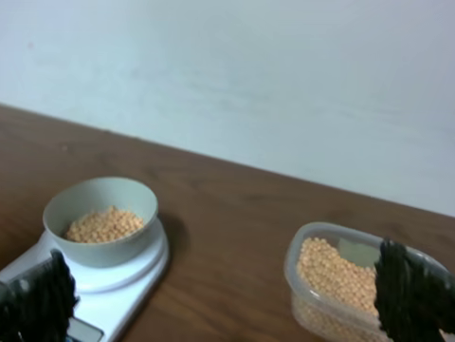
Determine the lateral and vertical displacement of the end effector required to align it with the white scale seen at 112,288 in the end effector's frame.
=> Move 107 millimeters to the left and 168 millimeters down to align with the white scale seen at 112,288.
Are the gripper fingertips closer than 570 millimeters to the bowl seen at 100,193? (Y/N)
=> Y.
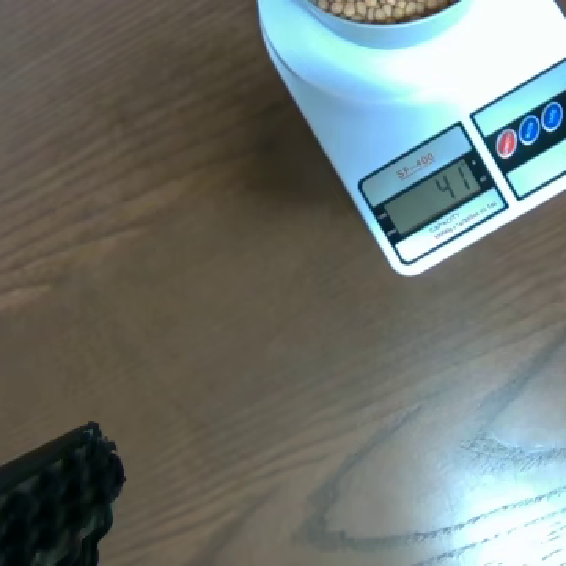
Determine the lateral and vertical displacement of the end effector required to align it with the scale seen at 456,102 in the end effector's frame.
=> Move 53 millimeters to the right and 38 millimeters up to align with the scale seen at 456,102.
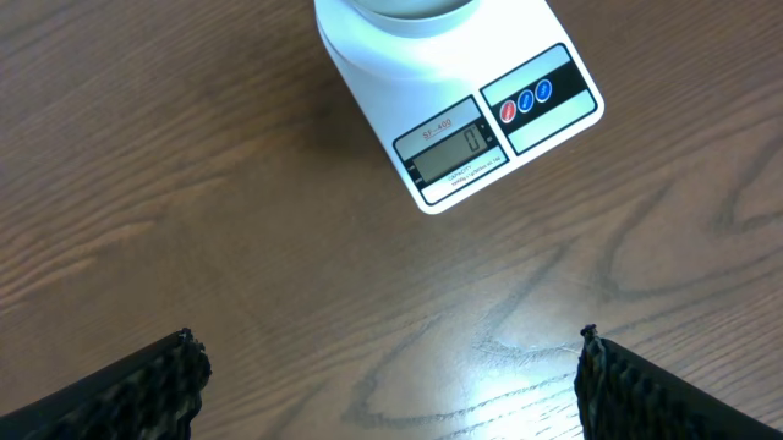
Determine the lateral and vertical displacement of the end effector required to align it with the scale seen at 469,80 in the end effector's frame.
=> Move 53 millimeters to the right and 38 millimeters up to align with the scale seen at 469,80.
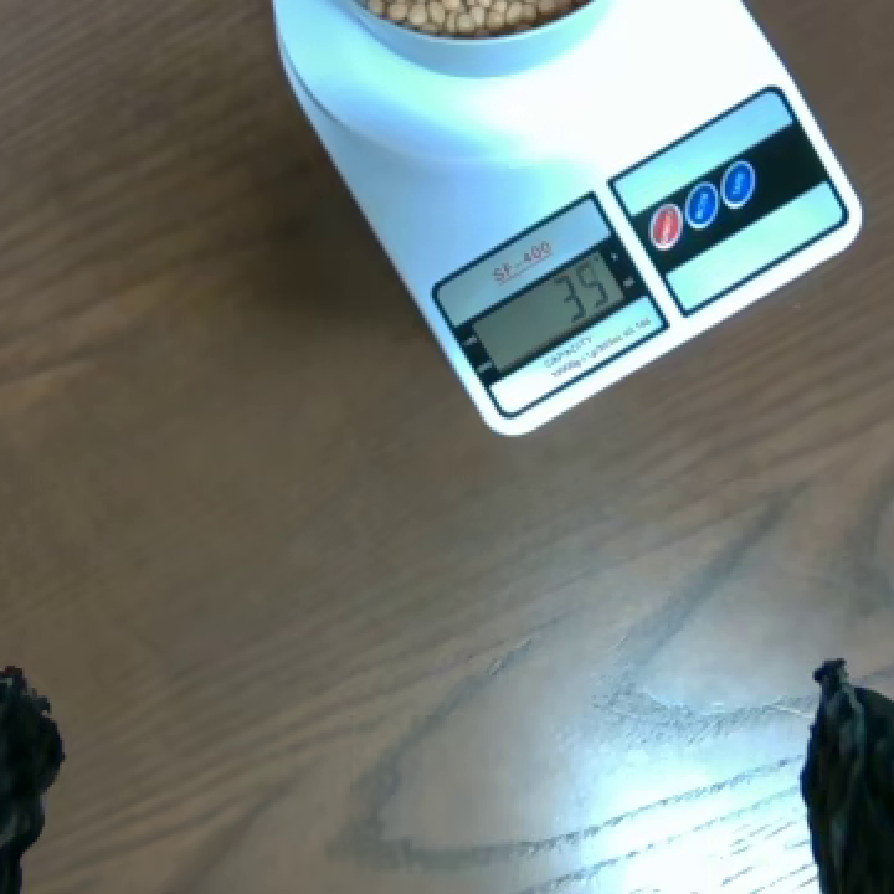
Determine the lateral and vertical displacement of the end effector required to align it with the scale seen at 592,172 in the end effector's frame.
=> Move 55 millimeters to the right and 35 millimeters up to align with the scale seen at 592,172.
